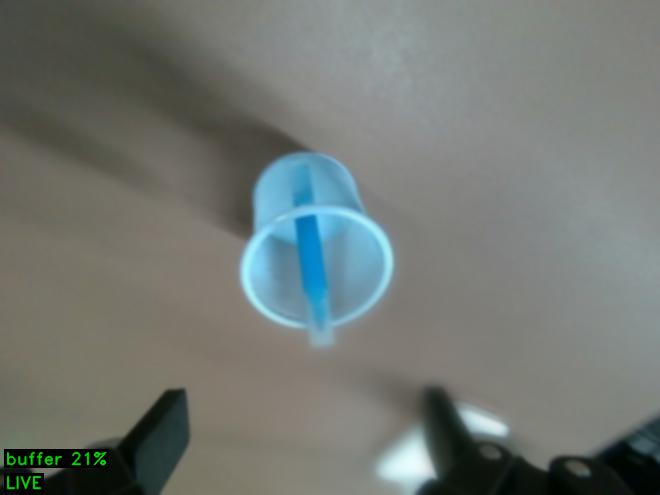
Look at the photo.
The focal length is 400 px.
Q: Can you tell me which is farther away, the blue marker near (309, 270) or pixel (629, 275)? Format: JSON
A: {"estimate": "pixel (629, 275)"}
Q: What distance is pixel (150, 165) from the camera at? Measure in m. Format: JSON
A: {"estimate_m": 0.28}
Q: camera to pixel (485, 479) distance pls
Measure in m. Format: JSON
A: {"estimate_m": 0.09}
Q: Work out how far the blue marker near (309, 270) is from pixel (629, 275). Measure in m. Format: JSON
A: {"estimate_m": 0.37}
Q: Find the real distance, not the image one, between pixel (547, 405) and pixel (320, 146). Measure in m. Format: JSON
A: {"estimate_m": 0.48}
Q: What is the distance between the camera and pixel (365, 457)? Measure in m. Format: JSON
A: {"estimate_m": 0.54}
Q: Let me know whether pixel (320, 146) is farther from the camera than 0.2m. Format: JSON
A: {"estimate": true}
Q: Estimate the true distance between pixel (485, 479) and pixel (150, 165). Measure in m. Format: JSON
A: {"estimate_m": 0.28}
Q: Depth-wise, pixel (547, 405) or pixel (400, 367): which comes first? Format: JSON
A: {"estimate": "pixel (400, 367)"}
